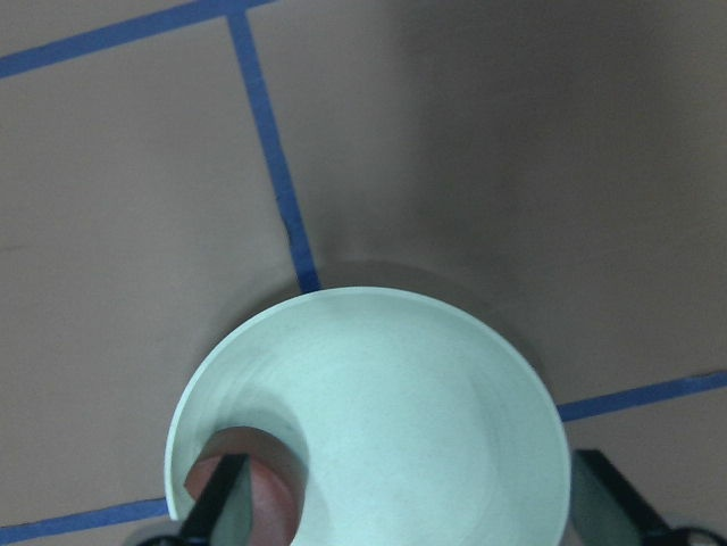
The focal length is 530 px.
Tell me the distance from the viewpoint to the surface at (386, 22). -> roughly 25.0cm
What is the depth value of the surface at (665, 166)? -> roughly 25.6cm
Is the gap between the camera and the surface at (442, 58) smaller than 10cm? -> no
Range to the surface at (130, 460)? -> roughly 28.7cm
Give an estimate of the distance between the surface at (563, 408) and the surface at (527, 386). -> roughly 3.9cm
